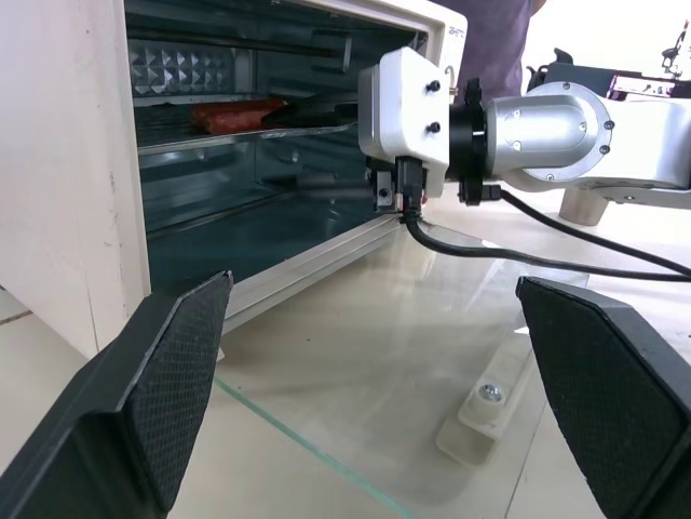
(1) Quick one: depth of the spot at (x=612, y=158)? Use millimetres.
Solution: 236 millimetres
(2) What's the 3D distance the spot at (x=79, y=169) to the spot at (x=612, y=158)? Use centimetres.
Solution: 26.0 centimetres
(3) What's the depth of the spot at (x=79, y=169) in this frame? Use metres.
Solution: 0.151 metres
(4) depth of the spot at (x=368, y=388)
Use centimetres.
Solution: 23.9 centimetres
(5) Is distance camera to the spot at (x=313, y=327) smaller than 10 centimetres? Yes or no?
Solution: no
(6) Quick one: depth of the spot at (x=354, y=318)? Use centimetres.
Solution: 29.5 centimetres
